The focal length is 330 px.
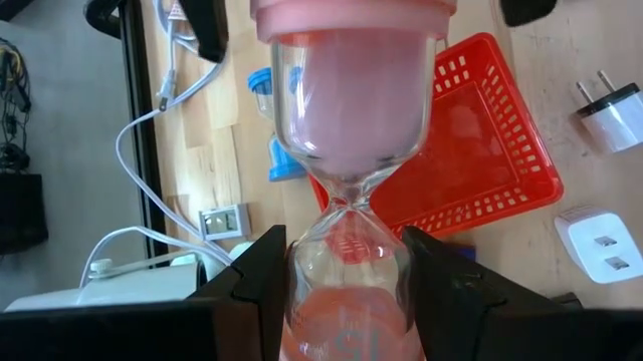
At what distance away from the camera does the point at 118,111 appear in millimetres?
1843

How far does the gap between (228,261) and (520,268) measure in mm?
282

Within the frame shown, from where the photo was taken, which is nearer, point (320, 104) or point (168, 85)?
point (320, 104)

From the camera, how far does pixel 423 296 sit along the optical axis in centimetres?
8.4

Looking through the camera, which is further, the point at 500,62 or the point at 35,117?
the point at 35,117

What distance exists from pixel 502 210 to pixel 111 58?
7.355 ft

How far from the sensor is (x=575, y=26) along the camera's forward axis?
225 millimetres

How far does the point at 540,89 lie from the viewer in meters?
0.235

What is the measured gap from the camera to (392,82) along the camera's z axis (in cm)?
7.0

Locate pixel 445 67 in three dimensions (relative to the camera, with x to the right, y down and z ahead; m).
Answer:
(0.084, -0.081, 0.226)

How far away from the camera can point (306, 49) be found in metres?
0.068

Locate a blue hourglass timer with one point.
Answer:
(284, 163)

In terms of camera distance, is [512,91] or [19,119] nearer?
[512,91]

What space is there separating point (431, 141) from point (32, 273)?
3100 mm

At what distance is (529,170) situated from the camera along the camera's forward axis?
21.4 cm

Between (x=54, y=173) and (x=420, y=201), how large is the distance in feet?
8.749

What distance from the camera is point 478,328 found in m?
0.061

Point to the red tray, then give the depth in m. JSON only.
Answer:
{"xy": [482, 150], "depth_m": 0.251}

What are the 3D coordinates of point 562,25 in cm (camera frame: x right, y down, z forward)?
(16.9, -11.2, 22.8)
